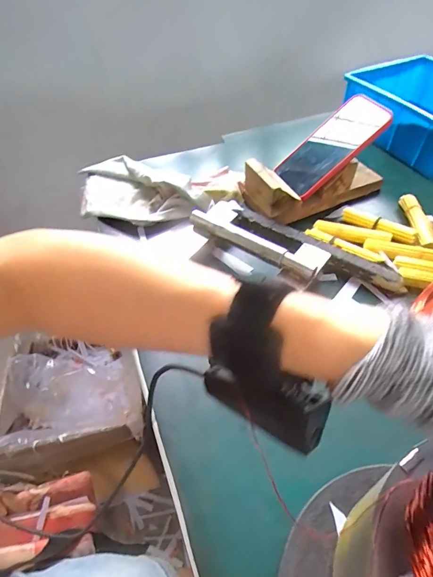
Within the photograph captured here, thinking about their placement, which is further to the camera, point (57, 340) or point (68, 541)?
point (57, 340)

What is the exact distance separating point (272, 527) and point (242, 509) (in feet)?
0.090

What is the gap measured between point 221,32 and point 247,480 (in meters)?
1.159

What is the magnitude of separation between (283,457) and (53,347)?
0.786 m

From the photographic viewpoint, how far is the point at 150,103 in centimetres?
104.8

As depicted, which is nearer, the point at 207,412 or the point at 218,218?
the point at 207,412

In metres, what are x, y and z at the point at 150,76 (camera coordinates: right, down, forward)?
(-0.166, -0.534, 0.945)

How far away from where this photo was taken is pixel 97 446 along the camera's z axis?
2.180ft

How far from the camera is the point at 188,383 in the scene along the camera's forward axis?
0.374 meters

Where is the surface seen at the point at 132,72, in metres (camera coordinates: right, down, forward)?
(-0.195, -0.504, 0.874)

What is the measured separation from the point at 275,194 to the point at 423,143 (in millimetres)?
288

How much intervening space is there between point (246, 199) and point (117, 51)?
17.15 inches

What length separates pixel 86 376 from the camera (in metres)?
0.805

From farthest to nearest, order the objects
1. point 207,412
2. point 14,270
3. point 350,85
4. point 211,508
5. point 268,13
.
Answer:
point 268,13 > point 350,85 > point 207,412 > point 211,508 > point 14,270

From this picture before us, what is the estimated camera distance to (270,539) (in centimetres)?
29.8

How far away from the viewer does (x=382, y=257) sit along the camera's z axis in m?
0.475

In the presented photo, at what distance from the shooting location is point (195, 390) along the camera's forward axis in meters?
0.373

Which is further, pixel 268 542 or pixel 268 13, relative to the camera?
pixel 268 13

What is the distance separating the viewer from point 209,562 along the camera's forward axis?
28.5 centimetres

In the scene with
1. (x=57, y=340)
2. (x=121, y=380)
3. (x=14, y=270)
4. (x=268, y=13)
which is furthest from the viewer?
(x=268, y=13)

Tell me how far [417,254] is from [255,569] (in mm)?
390

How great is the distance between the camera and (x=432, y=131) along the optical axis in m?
0.579

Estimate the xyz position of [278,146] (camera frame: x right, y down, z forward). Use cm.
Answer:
(12.5, -28.8, 76.1)
